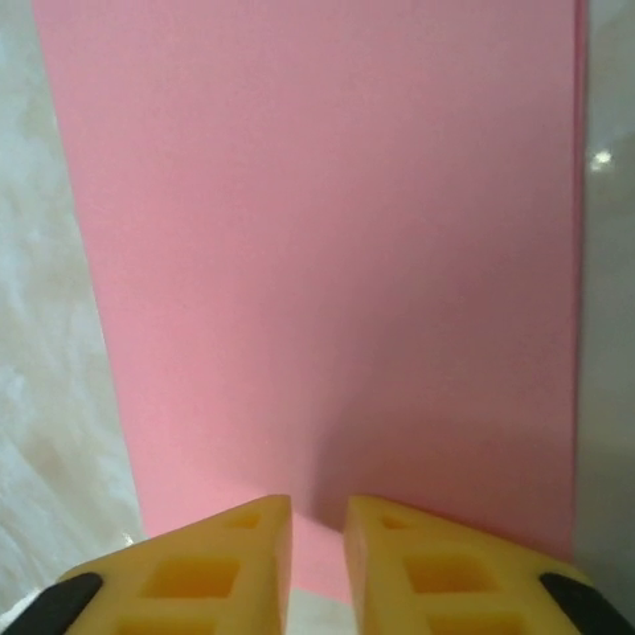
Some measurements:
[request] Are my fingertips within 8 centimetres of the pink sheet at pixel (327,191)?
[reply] yes
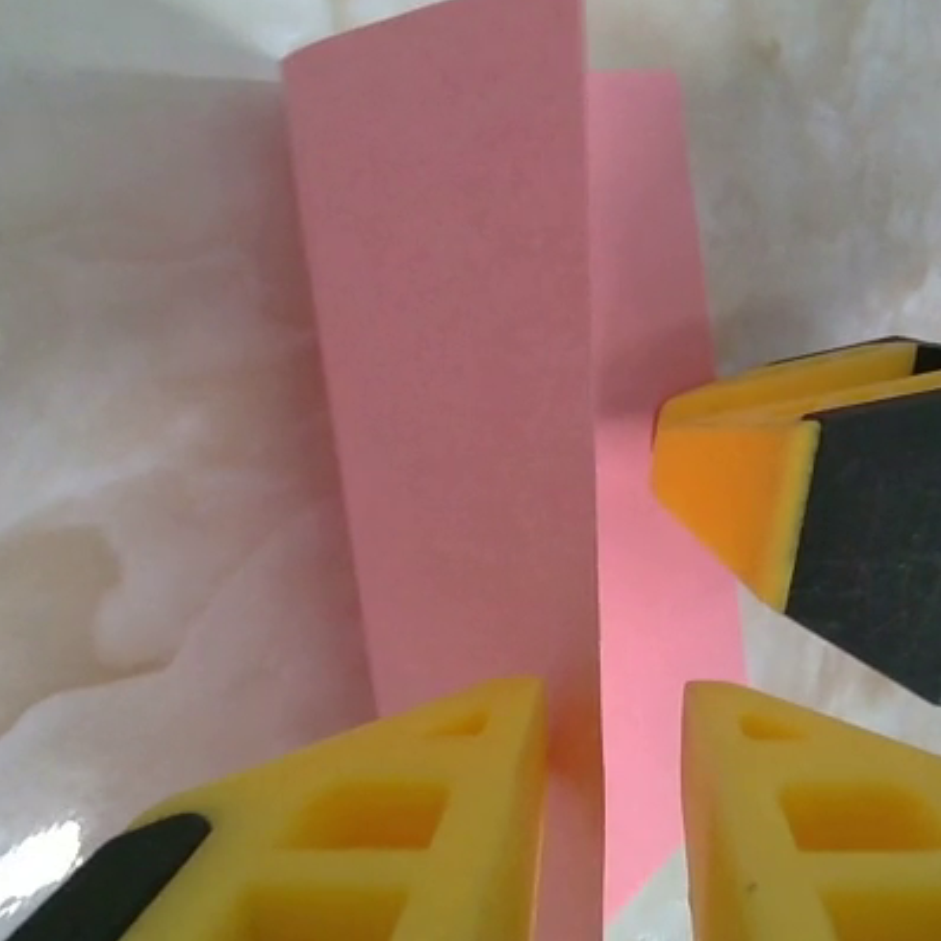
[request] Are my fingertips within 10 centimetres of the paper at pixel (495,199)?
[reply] yes
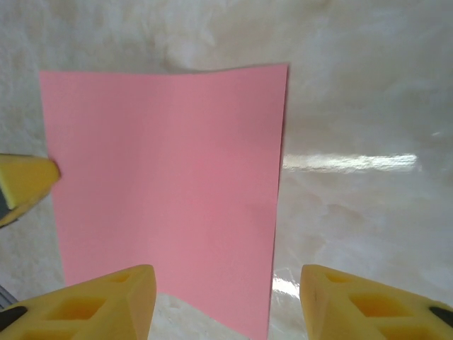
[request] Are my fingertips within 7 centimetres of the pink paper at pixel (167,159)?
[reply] no
